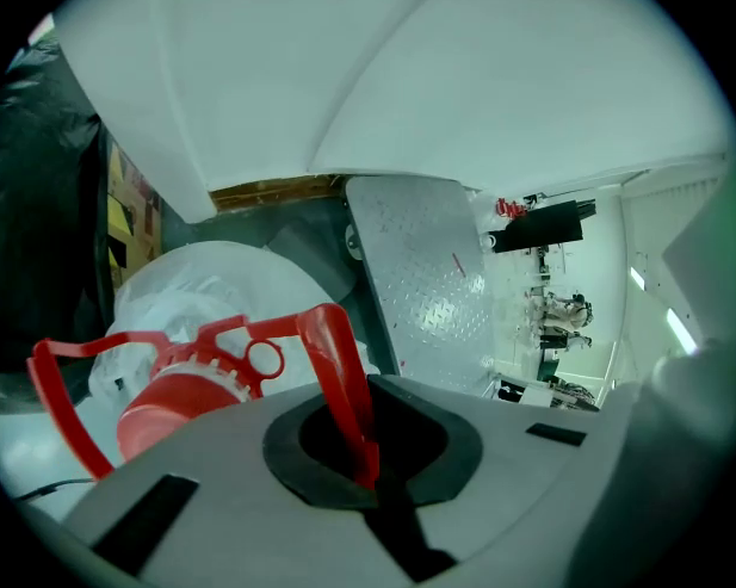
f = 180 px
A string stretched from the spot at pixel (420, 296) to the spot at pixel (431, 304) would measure 0.058 meters.
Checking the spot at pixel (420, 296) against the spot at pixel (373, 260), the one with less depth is the spot at pixel (373, 260).
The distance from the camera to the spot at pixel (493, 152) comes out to 0.466 meters.
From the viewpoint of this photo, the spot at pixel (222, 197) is 0.337 meters away.
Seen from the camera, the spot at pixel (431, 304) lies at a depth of 0.577 meters.
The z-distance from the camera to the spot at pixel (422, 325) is 0.560 meters.
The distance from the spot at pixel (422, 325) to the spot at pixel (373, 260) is 0.264 meters.
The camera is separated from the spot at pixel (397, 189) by 0.504 meters.
